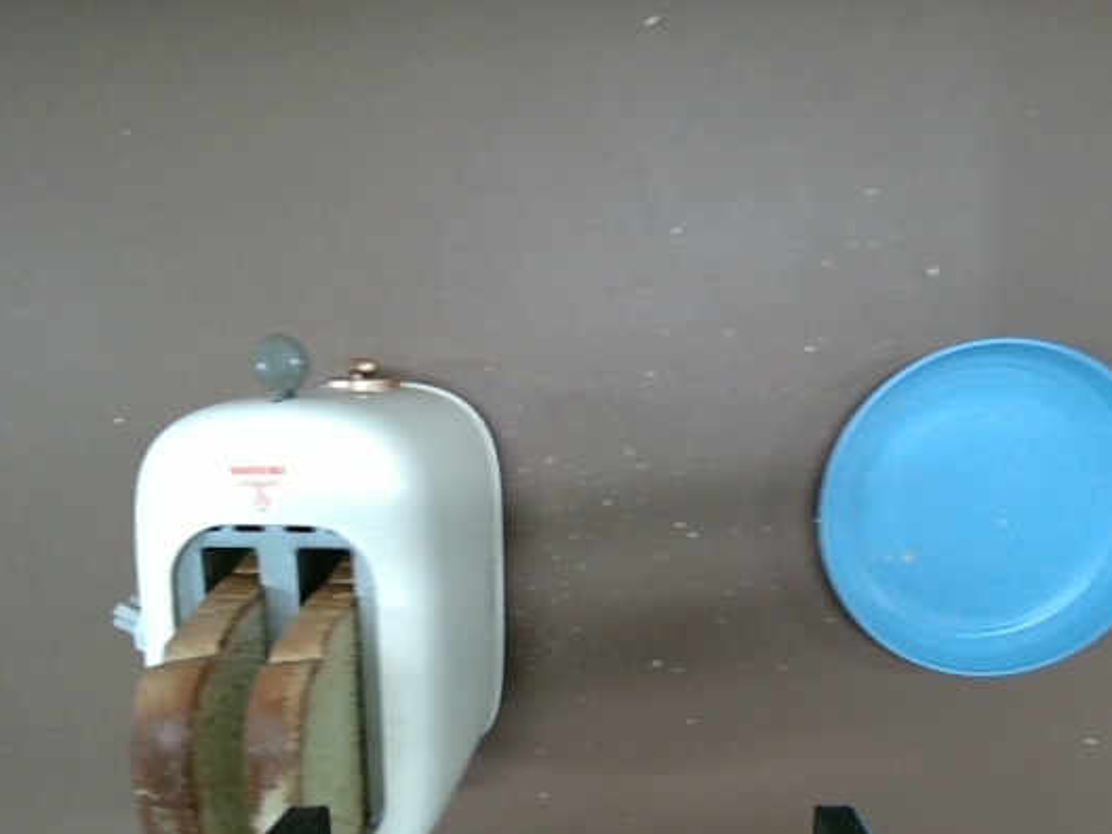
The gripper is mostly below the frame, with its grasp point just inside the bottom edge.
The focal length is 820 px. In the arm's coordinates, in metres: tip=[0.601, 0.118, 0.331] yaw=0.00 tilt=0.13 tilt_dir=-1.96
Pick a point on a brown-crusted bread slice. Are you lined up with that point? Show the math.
Brown-crusted bread slice: at (190, 696)
Going straight down, the gripper lands at: (638, 497)
Gap right in the image ≈ -0.151 m
Gap up in the image ≈ -0.025 m
Image right, in the arm's axes = (cos(yaw), sin(yaw)) = (cos(0.00), sin(0.00)) = (1.000, 0.000)
Image up, in the arm's axes = (-sin(yaw), cos(yaw)) = (0.000, 1.000)
Move = gap right × image right + gap up × image up = -0.151 × (1.000, 0.000) + (-0.025) × (0.000, 1.000) = (-0.151, -0.025) m
New position = tip + move = (0.601, 0.118) + (-0.151, -0.025) = (0.450, 0.093) m
Length of the move = √((-0.151)² + (-0.025)²) = 0.153 m
Lined up (within 0.02 m)? 0.153 ≥ 0.02, so no
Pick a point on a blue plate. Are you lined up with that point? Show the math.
Blue plate: at (995, 493)
Going straight down, the gripper lands at: (638, 497)
Gap right in the image ≈ 0.211 m
Gap up in the image ≈ 0.002 m
Image right, in the arm's axes = (cos(yaw), sin(yaw)) = (cos(0.00), sin(0.00)) = (1.000, 0.000)
Image up, in the arm's axes = (-sin(yaw), cos(yaw)) = (0.000, 1.000)
Move = gap right × image right + gap up × image up = 0.211 × (1.000, 0.000) + 0.002 × (0.000, 1.000) = (0.211, 0.002) m
New position = tip + move = (0.601, 0.118) + (0.211, 0.002) = (0.812, 0.120) m
Length of the move = √(0.211² + 0.002²) = 0.211 m
Lined up (within 0.02 m)? 0.211 ≥ 0.02, so no
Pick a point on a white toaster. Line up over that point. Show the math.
White toaster: at (373, 468)
Going straight down, the gripper lands at: (638, 497)
Gap right in the image ≈ -0.103 m
Gap up in the image ≈ 0.045 m
Image right, in the arm's axes = (cos(yaw), sin(yaw)) = (cos(0.00), sin(0.00)) = (1.000, 0.000)
Image up, in the arm's axes = (-sin(yaw), cos(yaw)) = (0.000, 1.000)
Move = gap right × image right + gap up × image up = -0.103 × (1.000, 0.000) + 0.045 × (0.000, 1.000) = (-0.103, 0.045) m
New position = tip + move = (0.601, 0.118) + (-0.103, 0.045) = (0.498, 0.163) m
Length of the move = √((-0.103)² + 0.045²) = 0.112 m
Lined up to begin with (within 0.02 m)? 0.112 ≥ 0.02, so no
